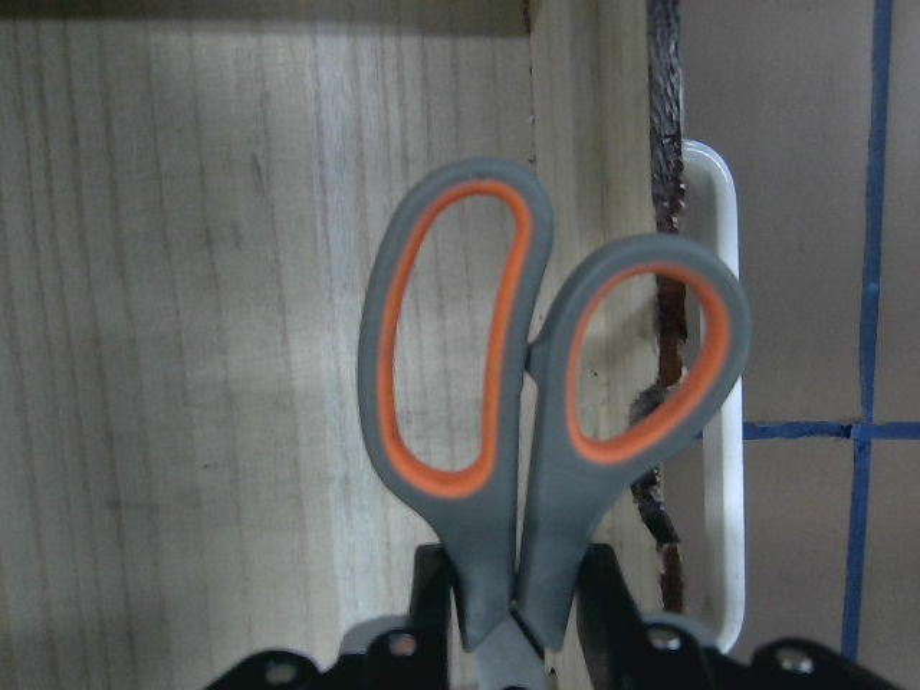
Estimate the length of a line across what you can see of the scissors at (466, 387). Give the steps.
Actual size ≈ 6.6 cm
Opposite edges: (361, 322), (624, 486)
Apparent size = √((624 - 361)² + (486 - 322)²) = 310 px
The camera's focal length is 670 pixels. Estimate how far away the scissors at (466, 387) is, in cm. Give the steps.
Depth = focal length × actual size / apparent size = 670 × 6.6 / 310 = 14.3 cm
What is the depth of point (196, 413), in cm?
21.7
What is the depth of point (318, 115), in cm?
21.5
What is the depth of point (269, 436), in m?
0.22
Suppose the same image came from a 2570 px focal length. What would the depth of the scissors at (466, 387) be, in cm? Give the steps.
Depth = focal length × actual size / apparent size = 2570 × 6.6 / 310 = 54.7 cm
